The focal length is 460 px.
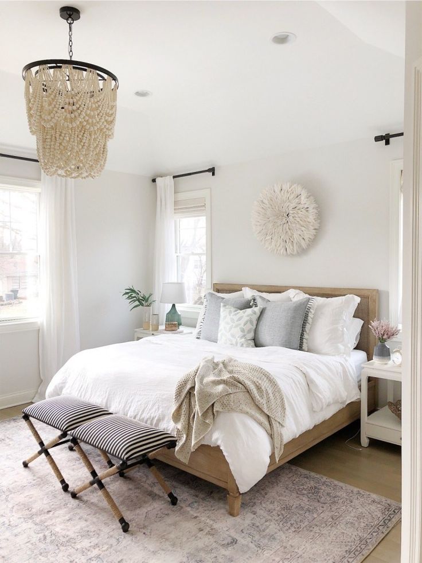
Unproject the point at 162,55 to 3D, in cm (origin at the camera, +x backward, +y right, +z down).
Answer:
(-339, -35, -165)

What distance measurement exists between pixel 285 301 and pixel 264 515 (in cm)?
201

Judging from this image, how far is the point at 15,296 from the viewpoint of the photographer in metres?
4.68

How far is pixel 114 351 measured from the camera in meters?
3.71

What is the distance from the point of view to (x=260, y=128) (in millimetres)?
4410

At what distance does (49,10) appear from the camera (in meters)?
2.77

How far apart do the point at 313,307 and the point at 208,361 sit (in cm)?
133

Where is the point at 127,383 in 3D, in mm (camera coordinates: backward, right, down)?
(-3133, -567, 688)

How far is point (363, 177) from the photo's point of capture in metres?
4.02

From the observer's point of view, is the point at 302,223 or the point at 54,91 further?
the point at 302,223

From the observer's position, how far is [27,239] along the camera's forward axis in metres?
4.75

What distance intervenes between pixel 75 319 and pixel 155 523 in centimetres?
274

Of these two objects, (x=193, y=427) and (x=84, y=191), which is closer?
(x=193, y=427)

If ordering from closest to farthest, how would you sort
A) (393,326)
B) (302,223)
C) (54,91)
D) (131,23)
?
(54,91) → (131,23) → (393,326) → (302,223)

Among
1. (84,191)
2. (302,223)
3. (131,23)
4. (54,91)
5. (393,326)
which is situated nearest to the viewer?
(54,91)

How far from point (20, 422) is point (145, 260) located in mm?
2430

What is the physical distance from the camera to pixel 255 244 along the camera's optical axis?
4.84m

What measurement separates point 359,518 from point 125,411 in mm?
1523

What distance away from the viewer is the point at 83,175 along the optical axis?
2.74m

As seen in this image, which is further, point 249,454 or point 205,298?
point 205,298

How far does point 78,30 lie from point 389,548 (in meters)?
3.49

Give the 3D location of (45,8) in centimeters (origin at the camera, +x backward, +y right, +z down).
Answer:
(-275, -98, -161)

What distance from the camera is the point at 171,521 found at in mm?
2523
